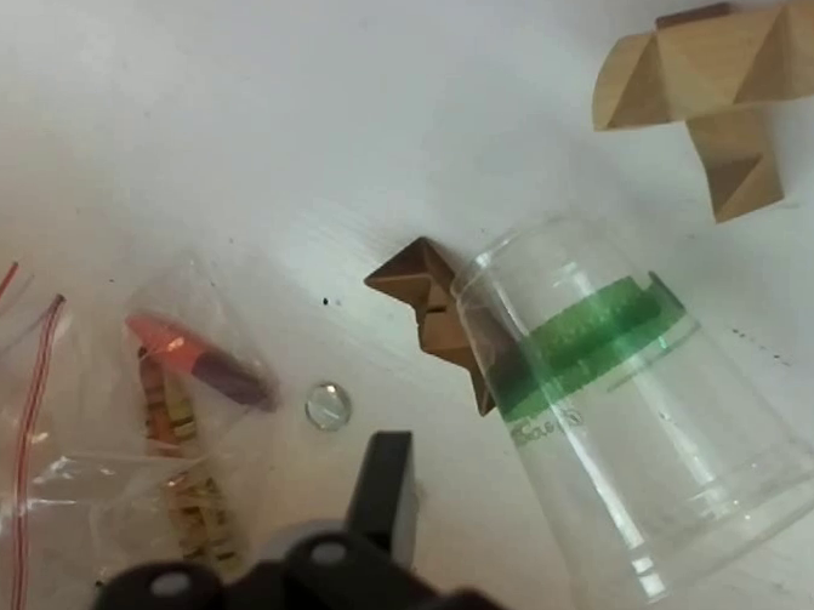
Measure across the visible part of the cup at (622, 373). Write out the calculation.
Actual size ≈ 13.3 cm
Edges: (543, 223), (723, 563)
Size in the image = √((723 - 543)² + (563 - 223)²) = 385 px
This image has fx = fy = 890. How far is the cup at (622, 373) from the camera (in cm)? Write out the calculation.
Depth = focal length × actual size / size in the image = 890 × 13.3 / 385 = 30.7 cm
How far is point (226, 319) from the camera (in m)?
0.35
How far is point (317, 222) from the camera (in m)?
0.33
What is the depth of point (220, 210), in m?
0.34
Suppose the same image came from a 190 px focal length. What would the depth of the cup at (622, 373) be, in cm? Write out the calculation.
Depth = focal length × actual size / size in the image = 190 × 13.3 / 385 = 6.6 cm
